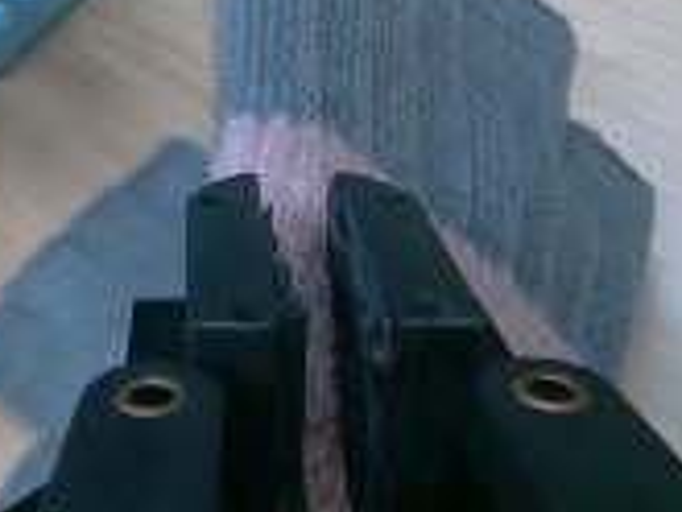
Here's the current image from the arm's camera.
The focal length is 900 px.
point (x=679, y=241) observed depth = 21 centimeters
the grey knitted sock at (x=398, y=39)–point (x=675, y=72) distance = 11 centimeters
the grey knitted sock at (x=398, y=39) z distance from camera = 15 centimeters
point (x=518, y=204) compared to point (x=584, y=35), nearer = point (x=518, y=204)
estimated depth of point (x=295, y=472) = 8 centimeters
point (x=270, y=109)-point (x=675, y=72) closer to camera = point (x=270, y=109)
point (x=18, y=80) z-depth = 30 centimeters
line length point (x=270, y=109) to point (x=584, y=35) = 15 centimeters
